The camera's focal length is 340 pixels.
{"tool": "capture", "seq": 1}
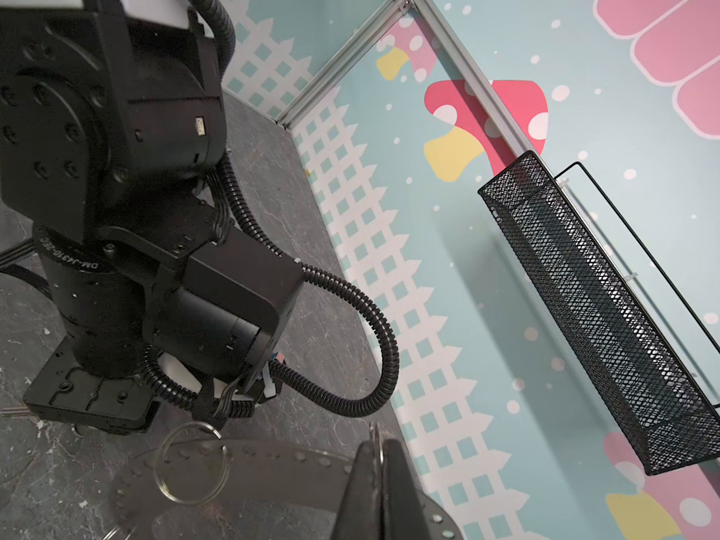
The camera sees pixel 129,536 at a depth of 27.8 centimeters.
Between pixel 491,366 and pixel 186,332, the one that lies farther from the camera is pixel 491,366.
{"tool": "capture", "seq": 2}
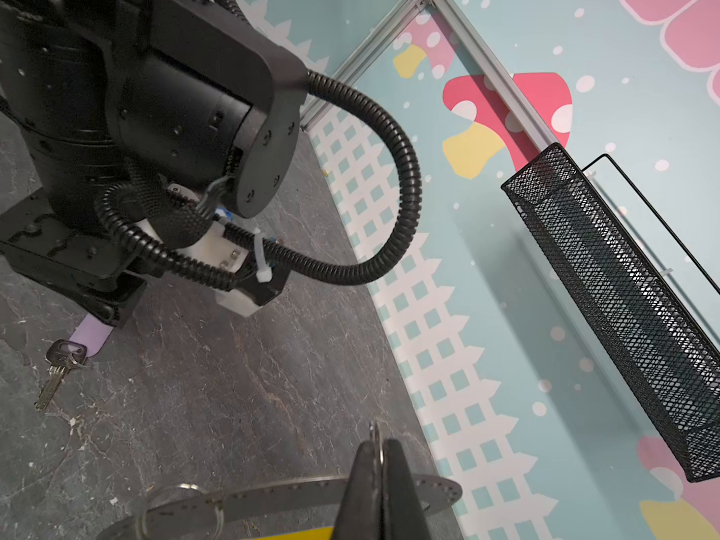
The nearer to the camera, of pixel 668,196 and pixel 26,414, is pixel 26,414.
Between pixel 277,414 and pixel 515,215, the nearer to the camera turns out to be pixel 277,414.
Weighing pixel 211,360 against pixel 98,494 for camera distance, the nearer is pixel 98,494.
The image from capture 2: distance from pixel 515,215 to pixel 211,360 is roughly 53.3 centimeters
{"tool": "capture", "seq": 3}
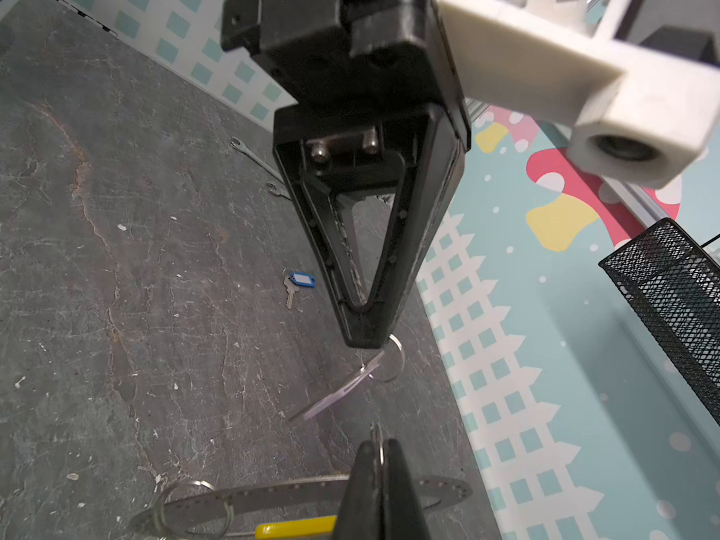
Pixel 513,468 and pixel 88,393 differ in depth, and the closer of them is pixel 88,393.
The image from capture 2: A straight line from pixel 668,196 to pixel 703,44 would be 22.0 centimeters long.
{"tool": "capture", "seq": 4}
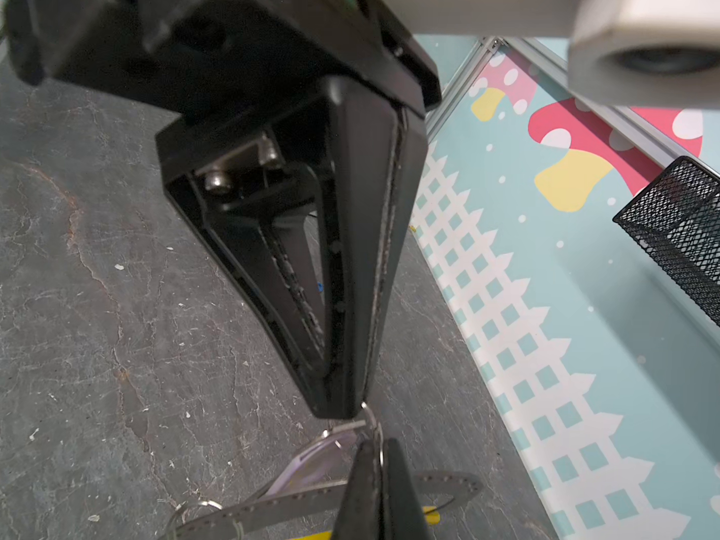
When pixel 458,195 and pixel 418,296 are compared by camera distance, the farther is pixel 458,195.
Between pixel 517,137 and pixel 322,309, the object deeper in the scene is pixel 517,137.
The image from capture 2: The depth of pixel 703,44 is 47.8 centimeters.
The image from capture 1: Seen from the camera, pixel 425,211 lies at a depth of 70.2 centimeters.
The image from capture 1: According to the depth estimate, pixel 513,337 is 58.2 centimeters from the camera.
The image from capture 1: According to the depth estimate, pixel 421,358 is 66.7 centimeters from the camera.
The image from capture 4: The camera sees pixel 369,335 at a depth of 9.1 centimeters.
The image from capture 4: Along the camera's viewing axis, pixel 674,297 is 44.6 centimeters out.
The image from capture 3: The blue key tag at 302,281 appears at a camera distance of 51.9 centimeters.
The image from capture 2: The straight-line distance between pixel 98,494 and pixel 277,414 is 17.4 centimeters.
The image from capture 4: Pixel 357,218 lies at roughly 7.8 centimeters from the camera.
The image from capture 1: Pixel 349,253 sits 79.1 centimeters from the camera.
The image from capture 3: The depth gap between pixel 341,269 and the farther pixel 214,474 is 18.1 centimeters.
